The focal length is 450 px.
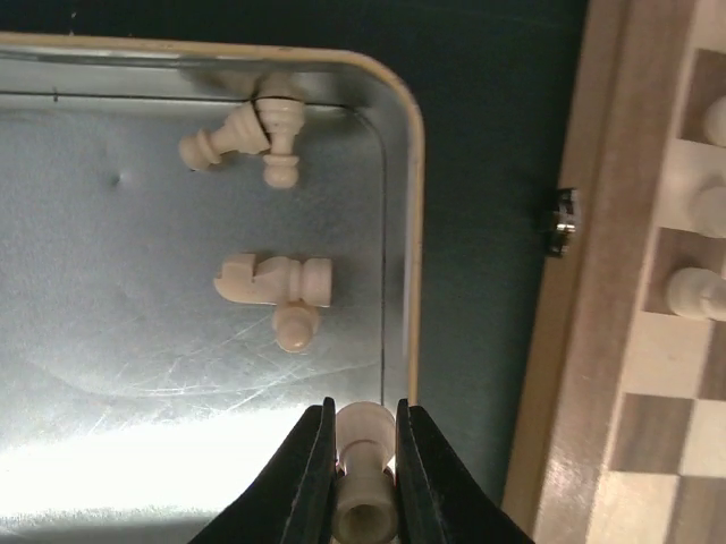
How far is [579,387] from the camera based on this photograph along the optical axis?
15.8 centimetres

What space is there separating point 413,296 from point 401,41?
0.100 meters

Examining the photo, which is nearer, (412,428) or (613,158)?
(412,428)

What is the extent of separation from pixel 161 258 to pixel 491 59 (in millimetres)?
141

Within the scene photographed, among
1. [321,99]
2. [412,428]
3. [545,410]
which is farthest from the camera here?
[545,410]

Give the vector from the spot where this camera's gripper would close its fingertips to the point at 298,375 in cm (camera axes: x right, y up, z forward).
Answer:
(-2.5, -0.5, 7.1)

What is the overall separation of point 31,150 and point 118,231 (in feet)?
0.123

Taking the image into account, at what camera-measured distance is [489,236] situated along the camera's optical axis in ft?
0.566

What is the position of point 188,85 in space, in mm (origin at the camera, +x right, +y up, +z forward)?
(-54, 58, 136)

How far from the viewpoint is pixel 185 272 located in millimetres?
157

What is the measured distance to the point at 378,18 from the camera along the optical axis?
0.157 m

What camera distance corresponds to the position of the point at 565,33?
0.167 m

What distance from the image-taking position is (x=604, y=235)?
0.152 m

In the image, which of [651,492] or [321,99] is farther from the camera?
[651,492]

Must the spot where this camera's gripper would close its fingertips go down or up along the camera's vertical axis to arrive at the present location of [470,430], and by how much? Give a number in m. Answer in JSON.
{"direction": "down", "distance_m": 0.030}

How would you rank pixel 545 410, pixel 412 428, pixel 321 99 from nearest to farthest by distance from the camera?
pixel 412 428, pixel 321 99, pixel 545 410

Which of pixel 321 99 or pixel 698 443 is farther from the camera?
pixel 698 443

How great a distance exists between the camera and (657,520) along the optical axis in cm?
16.9

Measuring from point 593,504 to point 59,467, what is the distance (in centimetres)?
19.8

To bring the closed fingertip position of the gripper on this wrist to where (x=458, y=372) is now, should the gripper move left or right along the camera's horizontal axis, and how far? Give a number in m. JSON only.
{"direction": "right", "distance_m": 0.037}

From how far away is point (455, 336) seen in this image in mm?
176

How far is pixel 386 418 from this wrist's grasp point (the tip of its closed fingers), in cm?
1.2

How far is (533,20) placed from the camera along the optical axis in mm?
165

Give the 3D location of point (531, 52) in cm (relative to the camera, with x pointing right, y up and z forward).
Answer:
(6.3, 8.4, 16.6)

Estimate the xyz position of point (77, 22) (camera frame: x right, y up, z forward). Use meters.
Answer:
(-0.095, 0.084, 0.145)

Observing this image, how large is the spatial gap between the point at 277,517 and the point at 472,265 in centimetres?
13.6

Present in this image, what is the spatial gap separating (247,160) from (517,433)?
0.149m
